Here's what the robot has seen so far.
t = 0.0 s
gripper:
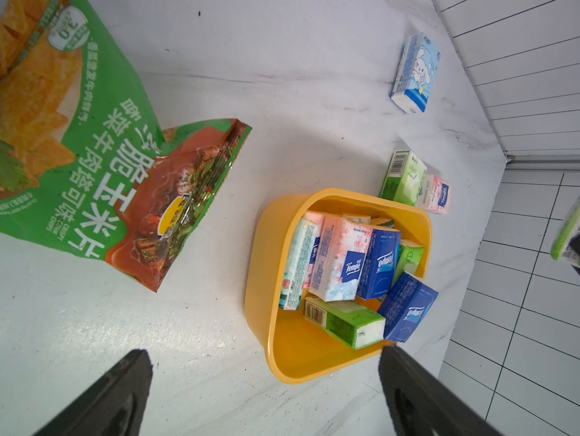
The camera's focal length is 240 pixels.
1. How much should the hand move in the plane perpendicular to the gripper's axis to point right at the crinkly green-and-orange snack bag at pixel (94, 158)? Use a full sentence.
To point right at the crinkly green-and-orange snack bag at pixel (94, 158), I need to shift 7.9 cm to the left and 5.9 cm up.
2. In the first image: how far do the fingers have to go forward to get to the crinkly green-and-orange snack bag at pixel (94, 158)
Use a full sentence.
Along the gripper's pointing direction, the crinkly green-and-orange snack bag at pixel (94, 158) lies ahead of the fingertips by 5.5 cm.
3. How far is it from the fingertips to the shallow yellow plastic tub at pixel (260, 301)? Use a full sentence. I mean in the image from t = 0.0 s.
The distance separating the shallow yellow plastic tub at pixel (260, 301) from the fingertips is 11.2 cm.
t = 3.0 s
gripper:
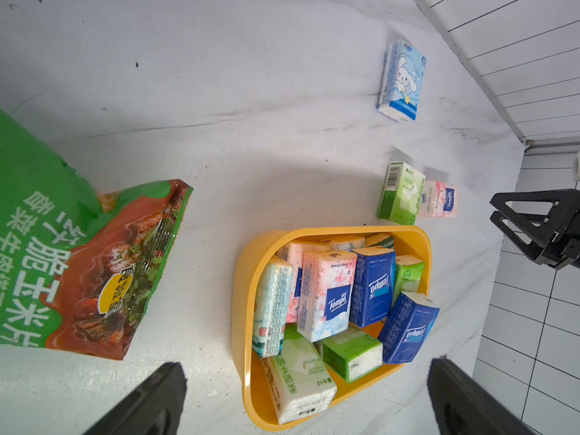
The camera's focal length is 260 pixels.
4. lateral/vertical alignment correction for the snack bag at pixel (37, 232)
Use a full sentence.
You point straight at the snack bag at pixel (37, 232) after moving 12.1 cm to the left and 3.1 cm up.
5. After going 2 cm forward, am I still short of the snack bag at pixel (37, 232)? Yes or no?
yes
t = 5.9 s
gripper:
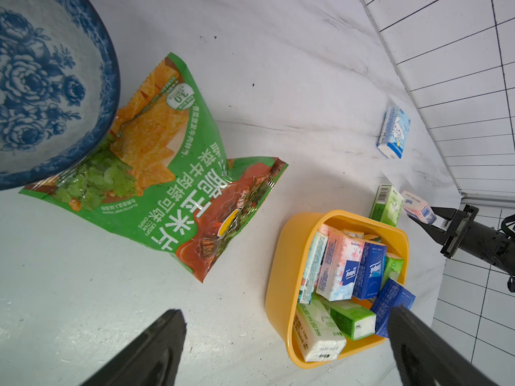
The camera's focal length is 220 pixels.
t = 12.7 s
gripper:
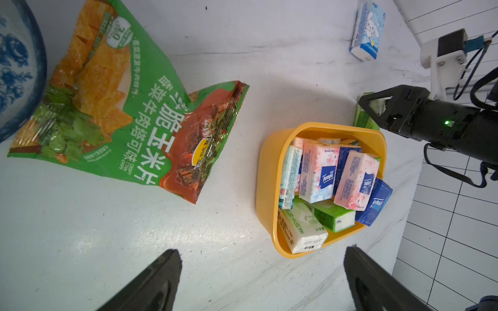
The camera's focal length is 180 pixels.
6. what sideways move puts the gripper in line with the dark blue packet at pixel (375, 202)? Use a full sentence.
Seen from the wrist camera, the dark blue packet at pixel (375, 202) is offset from the fingertips by 18.6 cm to the right.
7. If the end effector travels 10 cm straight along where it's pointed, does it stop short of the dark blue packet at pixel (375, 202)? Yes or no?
yes
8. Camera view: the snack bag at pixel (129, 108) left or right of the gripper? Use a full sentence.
Relative to the end effector, the snack bag at pixel (129, 108) falls on the left.
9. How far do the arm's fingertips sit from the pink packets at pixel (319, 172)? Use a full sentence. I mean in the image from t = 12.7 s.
From the end effector fingertips to the pink packets at pixel (319, 172) it is 16.1 cm.
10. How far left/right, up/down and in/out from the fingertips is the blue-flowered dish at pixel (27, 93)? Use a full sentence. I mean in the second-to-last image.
Seen from the gripper's frame, the fingertips reach the blue-flowered dish at pixel (27, 93) by moving 16.3 cm to the left, 7.9 cm up and 9.0 cm forward.
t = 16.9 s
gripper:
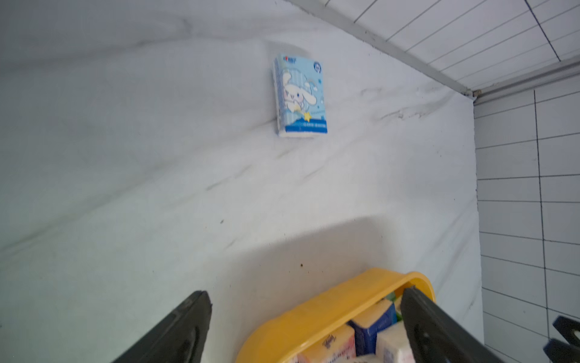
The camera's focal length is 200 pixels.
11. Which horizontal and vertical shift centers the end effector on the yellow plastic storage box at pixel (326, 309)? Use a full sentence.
In its own frame, the gripper should go toward the yellow plastic storage box at pixel (326, 309) by 2.5 cm to the right and 10.2 cm down.
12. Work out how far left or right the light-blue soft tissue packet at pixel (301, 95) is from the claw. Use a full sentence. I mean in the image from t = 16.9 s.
Centering the tool tip on the light-blue soft tissue packet at pixel (301, 95) calls for a sideways translation of 0.1 cm to the right.
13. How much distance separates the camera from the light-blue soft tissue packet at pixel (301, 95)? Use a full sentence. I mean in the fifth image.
Along the camera's viewing axis, the light-blue soft tissue packet at pixel (301, 95) is 19.9 cm out.
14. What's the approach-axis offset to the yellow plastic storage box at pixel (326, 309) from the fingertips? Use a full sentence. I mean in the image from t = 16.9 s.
Along the gripper's pointing direction, the yellow plastic storage box at pixel (326, 309) lies ahead of the fingertips by 6.1 cm.
